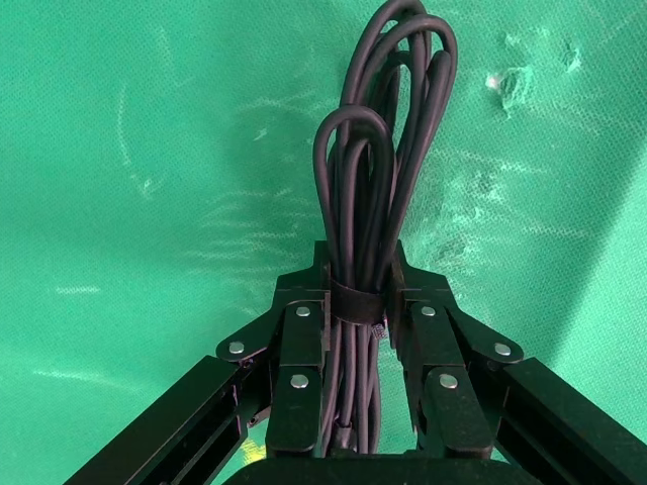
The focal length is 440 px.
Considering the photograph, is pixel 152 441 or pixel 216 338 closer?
pixel 152 441

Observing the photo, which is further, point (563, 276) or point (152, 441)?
point (563, 276)

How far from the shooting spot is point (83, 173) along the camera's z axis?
17.2 cm

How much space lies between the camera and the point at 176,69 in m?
0.161

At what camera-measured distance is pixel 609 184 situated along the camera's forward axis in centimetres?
16.2

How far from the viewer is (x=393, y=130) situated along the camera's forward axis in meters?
0.155

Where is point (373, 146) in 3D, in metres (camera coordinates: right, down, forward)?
(0.015, -0.029, 0.131)

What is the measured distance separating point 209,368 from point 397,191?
0.074m

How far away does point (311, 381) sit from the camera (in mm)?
94

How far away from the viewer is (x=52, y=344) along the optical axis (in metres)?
0.191

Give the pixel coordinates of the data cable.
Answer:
(380, 130)

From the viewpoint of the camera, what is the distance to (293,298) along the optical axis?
128 millimetres

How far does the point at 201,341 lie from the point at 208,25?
12.3cm

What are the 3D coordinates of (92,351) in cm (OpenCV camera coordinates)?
(-10.0, 4.7, 19.1)

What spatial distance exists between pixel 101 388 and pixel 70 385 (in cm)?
1.4

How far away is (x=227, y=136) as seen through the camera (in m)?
0.166

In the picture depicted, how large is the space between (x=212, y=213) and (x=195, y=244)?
0.048 ft
